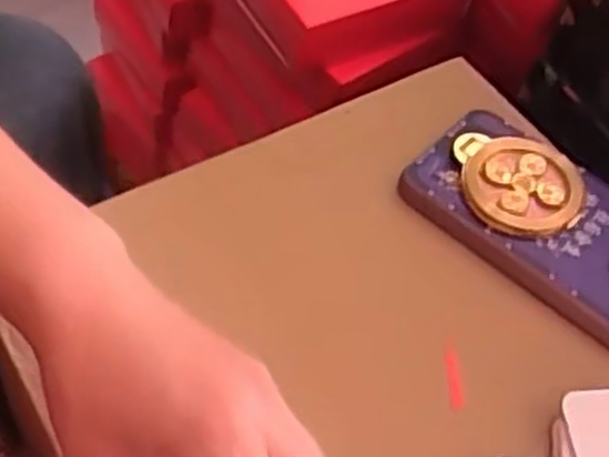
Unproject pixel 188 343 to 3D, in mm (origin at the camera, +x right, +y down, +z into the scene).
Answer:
(-39, 38, 271)

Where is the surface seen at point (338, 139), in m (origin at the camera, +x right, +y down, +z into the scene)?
(0.016, -0.046, 0.444)

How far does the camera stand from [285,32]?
0.527 metres

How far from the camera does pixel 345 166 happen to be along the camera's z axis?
432 mm

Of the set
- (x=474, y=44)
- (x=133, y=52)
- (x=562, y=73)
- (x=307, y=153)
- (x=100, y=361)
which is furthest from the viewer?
(x=133, y=52)

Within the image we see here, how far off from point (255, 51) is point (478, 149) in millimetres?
204

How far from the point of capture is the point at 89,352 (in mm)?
264

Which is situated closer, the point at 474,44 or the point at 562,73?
the point at 562,73

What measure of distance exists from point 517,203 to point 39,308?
0.246m

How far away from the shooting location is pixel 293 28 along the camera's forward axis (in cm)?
51.6

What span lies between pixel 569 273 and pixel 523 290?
0.022m

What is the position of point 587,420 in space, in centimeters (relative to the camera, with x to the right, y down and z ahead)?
(11.5, 8.0, 36.5)

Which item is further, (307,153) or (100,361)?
(307,153)

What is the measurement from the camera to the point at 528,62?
1.785 feet

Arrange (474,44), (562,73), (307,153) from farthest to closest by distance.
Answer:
(474,44), (562,73), (307,153)

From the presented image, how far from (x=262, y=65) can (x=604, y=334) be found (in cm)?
29.2

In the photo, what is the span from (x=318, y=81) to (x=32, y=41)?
0.191 meters

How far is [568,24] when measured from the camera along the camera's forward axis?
1.673ft

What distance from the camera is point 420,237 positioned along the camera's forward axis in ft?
1.377

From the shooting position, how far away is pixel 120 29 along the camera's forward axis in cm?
72.2

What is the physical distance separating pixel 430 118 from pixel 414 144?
0.022 metres

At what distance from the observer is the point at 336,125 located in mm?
455
